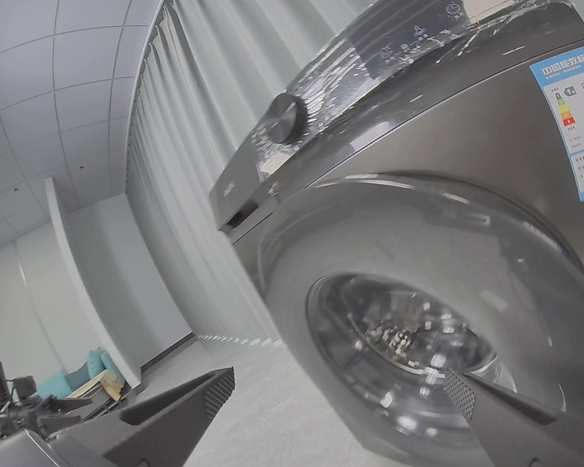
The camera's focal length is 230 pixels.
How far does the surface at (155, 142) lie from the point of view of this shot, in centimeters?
199.9
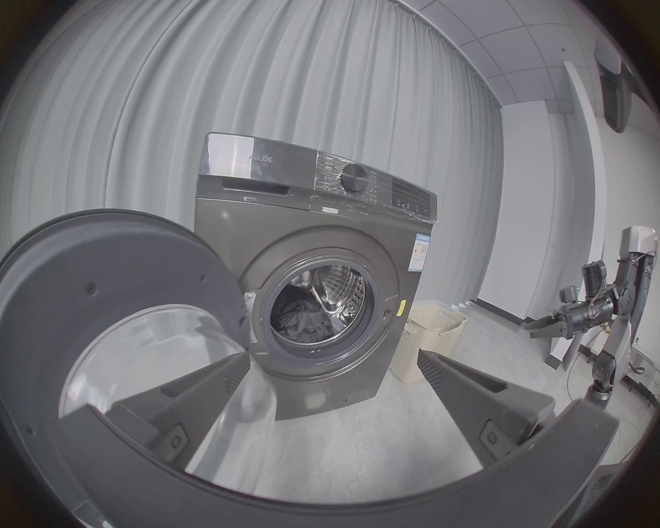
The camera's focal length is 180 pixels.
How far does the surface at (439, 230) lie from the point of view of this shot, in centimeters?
128.8
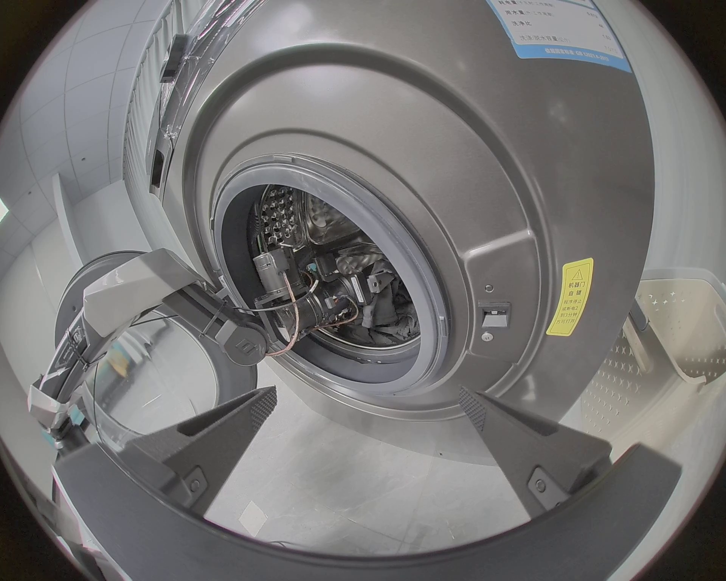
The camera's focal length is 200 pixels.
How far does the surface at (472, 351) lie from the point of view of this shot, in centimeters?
14.3
